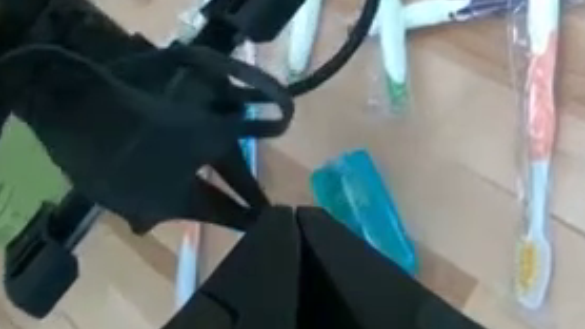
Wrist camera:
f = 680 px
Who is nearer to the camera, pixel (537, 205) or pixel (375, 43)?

Pixel (537, 205)

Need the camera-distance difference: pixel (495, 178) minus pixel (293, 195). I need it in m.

-0.05m

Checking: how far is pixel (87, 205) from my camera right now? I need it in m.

0.30m

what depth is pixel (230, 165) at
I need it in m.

0.30m

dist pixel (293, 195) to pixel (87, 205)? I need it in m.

0.13m

